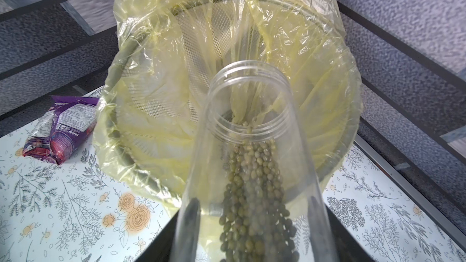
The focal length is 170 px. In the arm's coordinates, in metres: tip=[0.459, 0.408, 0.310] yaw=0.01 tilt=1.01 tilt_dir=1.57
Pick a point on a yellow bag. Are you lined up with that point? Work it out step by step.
Yellow bag: at (270, 18)
Spot straight below the gripper: (247, 217)
Offset right in the image ≈ 0.022 m
Offset up in the image ≈ 0.202 m
Image right, in the arm's axes = (cos(yaw), sin(yaw)) = (cos(0.01), sin(0.01)) = (1.000, 0.010)
Image up, in the arm's axes = (-sin(yaw), cos(yaw)) = (-0.010, 1.000)
Move = offset right × image right + offset up × image up = 0.022 × (1.000, 0.010) + 0.202 × (-0.010, 1.000) = (0.020, 0.202) m
New position = tip + move = (0.459, 0.408) + (0.020, 0.202) = (0.479, 0.610) m
Distance to move = √(0.020² + 0.202²) = 0.203 m
Lined up (within 0.02 m)? 0.203 ≥ 0.02, so no
